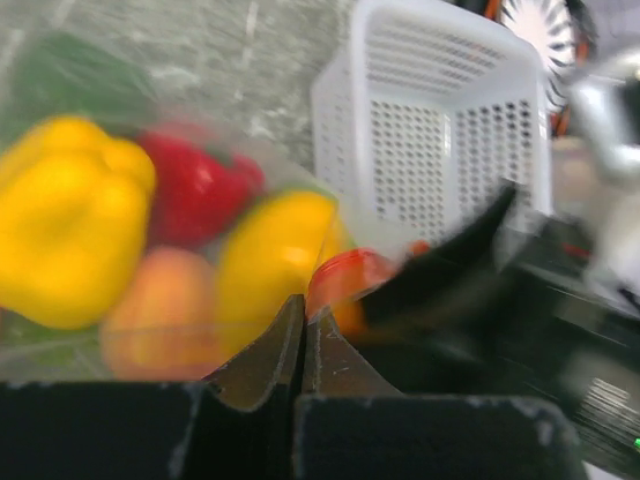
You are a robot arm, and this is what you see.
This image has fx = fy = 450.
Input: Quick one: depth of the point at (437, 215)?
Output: 508 mm
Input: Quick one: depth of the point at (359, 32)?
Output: 305 mm
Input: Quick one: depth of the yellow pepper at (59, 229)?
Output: 191 mm
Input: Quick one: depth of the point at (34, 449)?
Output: 31 mm
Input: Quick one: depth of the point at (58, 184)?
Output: 191 mm
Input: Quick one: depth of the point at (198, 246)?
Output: 246 mm
